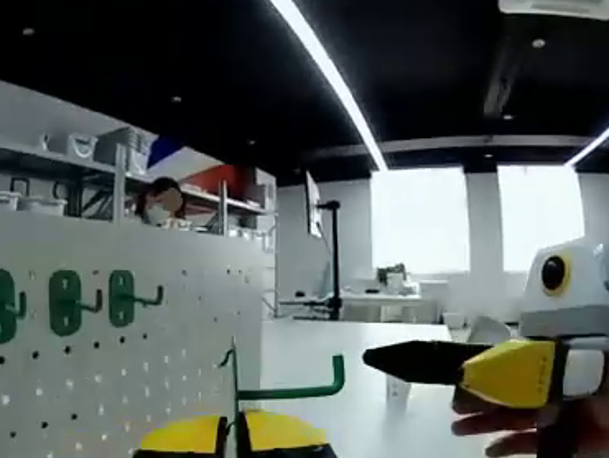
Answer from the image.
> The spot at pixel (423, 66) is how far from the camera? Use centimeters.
around 313.1 centimeters
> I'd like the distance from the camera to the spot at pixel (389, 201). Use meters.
around 5.753 meters
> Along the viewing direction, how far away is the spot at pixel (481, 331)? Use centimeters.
around 101.8 centimeters
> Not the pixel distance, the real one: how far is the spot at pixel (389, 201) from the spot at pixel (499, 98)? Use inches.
around 105.7 inches
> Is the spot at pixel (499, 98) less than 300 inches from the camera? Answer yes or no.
yes
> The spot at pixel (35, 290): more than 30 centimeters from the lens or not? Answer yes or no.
no
